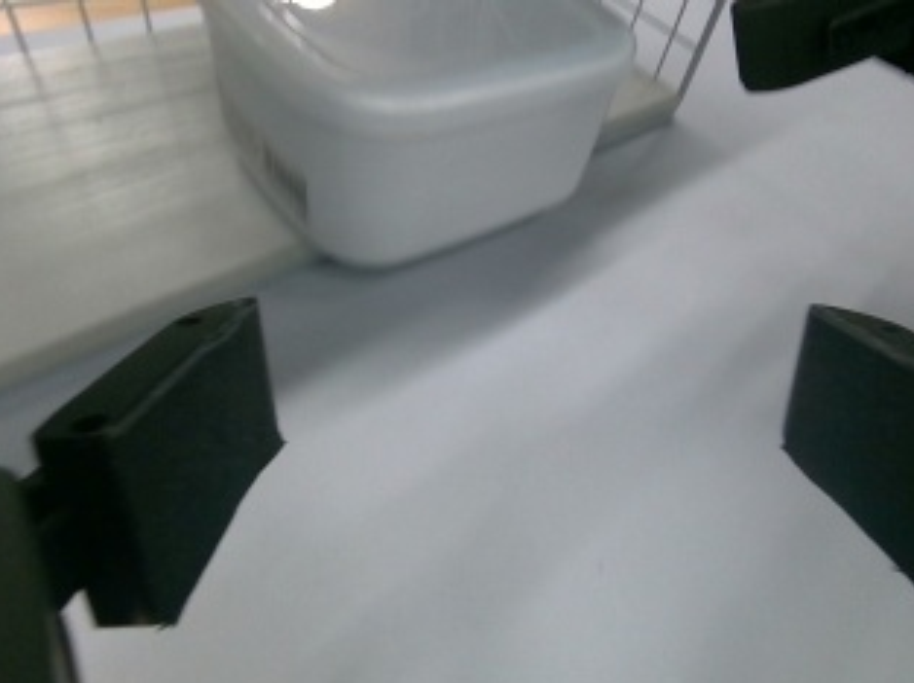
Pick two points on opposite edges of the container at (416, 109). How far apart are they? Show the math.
Actual size ≈ 12.2 cm
Opposite edges: (235, 132), (597, 132)
Size in the image = 597 − 235 = 362 px
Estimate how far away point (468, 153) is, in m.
0.191
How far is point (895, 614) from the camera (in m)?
0.183
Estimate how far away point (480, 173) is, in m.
0.201
